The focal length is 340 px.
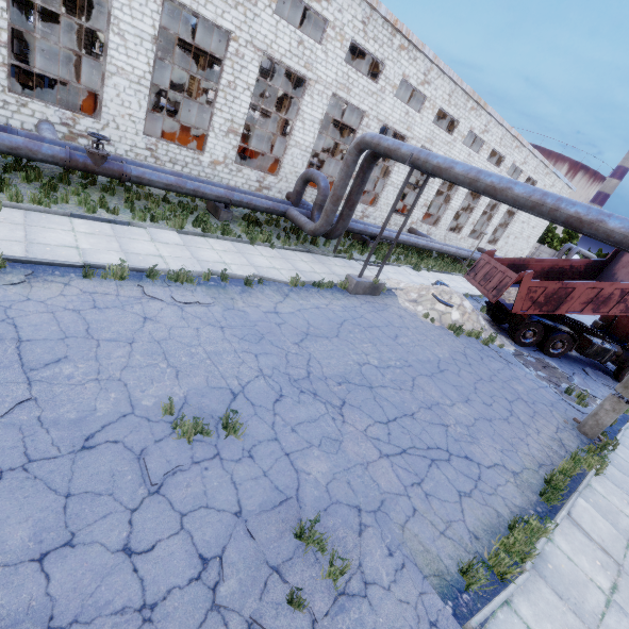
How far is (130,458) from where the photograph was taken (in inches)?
173

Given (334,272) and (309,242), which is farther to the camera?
(309,242)

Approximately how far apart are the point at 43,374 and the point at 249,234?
32.6 feet

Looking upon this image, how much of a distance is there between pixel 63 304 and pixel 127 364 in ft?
6.57

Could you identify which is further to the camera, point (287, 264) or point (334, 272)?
point (334, 272)

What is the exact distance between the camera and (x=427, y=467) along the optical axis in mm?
6457

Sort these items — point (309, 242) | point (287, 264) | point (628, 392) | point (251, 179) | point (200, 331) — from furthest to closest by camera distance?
point (251, 179), point (309, 242), point (287, 264), point (628, 392), point (200, 331)

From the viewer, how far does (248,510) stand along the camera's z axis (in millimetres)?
4436

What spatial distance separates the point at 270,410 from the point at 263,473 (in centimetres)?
130

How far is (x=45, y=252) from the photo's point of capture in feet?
24.9

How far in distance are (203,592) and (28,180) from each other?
1243 cm

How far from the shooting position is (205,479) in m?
4.57

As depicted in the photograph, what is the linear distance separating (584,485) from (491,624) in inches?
196

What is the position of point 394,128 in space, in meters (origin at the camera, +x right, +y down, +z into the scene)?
(5.22, -12.27, 22.56)

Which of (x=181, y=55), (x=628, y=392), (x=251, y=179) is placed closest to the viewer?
(x=628, y=392)

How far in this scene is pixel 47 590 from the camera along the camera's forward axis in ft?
10.1

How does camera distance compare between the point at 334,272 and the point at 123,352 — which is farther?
the point at 334,272

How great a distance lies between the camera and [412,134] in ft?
77.9

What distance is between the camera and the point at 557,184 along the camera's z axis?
133 feet

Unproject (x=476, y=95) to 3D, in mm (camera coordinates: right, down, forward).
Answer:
(11566, -15729, 24712)

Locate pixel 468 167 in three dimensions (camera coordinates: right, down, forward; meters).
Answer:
(4.39, -4.20, 9.84)

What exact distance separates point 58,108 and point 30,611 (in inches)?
647

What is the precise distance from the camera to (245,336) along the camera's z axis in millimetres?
7822
